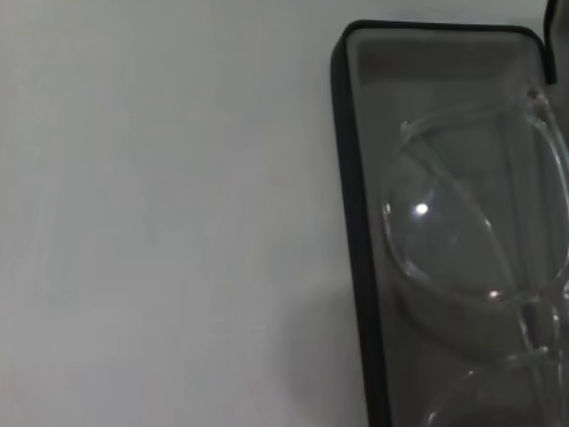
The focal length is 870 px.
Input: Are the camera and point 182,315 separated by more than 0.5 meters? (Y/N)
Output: N.
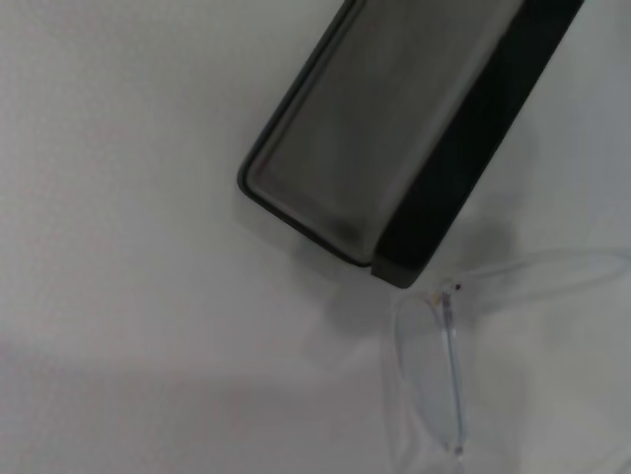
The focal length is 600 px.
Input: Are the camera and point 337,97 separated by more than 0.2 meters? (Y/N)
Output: Y.
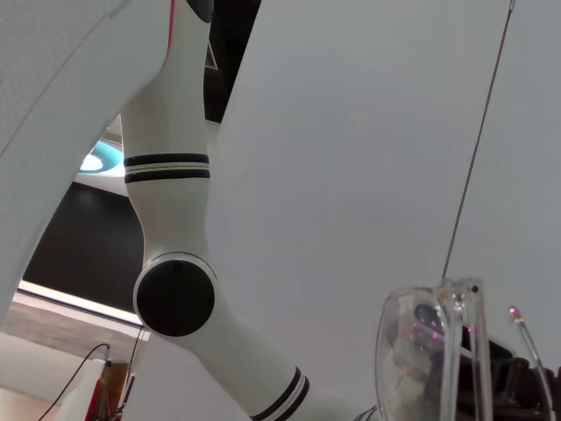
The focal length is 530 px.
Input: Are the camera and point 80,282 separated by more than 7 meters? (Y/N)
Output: N.
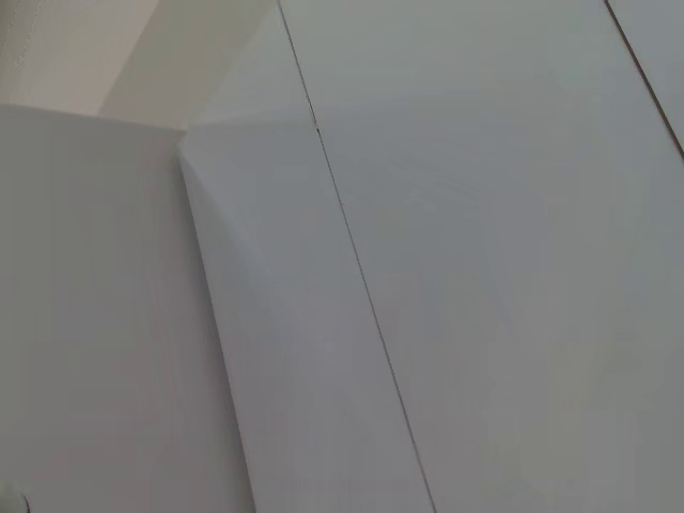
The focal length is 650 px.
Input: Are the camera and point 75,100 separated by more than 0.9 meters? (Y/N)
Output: Y.
